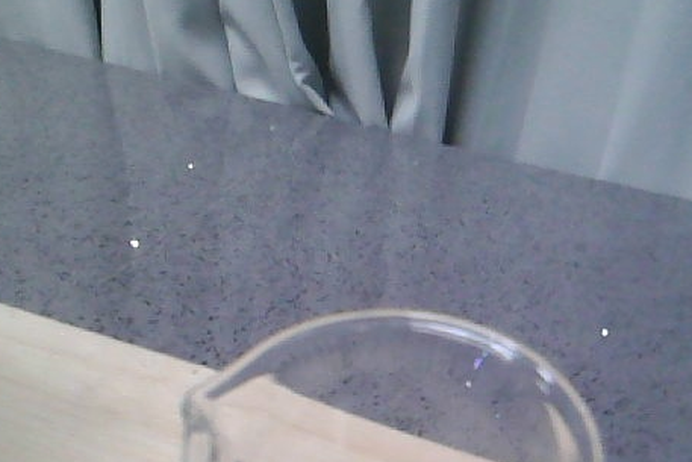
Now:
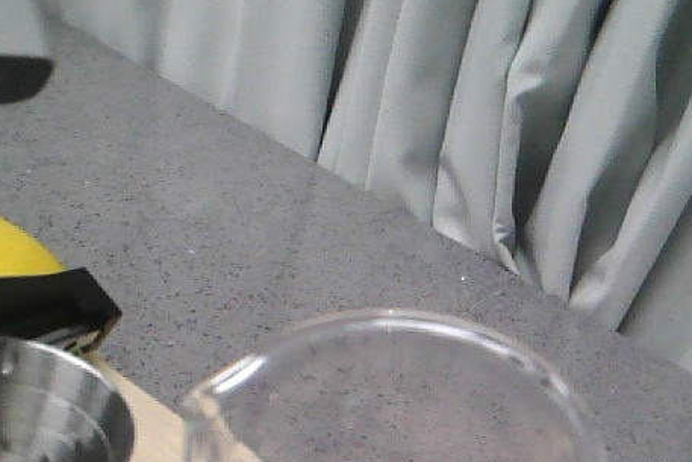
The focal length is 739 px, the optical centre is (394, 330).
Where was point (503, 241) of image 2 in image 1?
[306, 82]
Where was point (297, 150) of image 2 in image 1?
[78, 53]
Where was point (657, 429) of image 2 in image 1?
[488, 210]
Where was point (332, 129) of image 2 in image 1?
[106, 19]
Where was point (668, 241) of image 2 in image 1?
[465, 35]
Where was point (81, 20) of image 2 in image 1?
out of view
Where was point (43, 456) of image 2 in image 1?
out of view
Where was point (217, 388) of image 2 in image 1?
moved
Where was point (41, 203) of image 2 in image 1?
out of view
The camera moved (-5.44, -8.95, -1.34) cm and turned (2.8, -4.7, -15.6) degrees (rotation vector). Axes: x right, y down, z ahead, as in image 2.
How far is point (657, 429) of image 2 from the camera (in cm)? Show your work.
In image 1: (488, 210)
Lens distortion: small
With the camera's turn undone = (488, 210) rotated by (-2.8, 4.7, 15.6) degrees = (573, 283)
Parallax in y = 283 − 429 = -146 px
Pixels from centre = 283 − 330 = -47 px
Depth = (focal length × move down − pixels from centre × move ahead) / parallax = (739 × (-8.95) − (-47) × (-1.34)) / (-146) = (-6614.05 − 62.98) / (-146) = -6677.03 / (-146) = 45.7 cm
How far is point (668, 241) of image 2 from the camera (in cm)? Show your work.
In image 1: (465, 35)
Lens distortion: small
With the camera's turn undone = (465, 35) rotated by (-2.8, 4.7, 15.6) degrees = (596, 109)
Parallax in y = 109 − 241 = -132 px
Pixels from centre = 109 − 330 = -221 px
Depth = (focal length × move down − pixels from centre × move ahead) / parallax = (739 × (-8.95) − (-221) × (-1.34)) / (-132) = (-6614.05 − 296.14) / (-132) = -6910.19 / (-132) = 52.3 cm
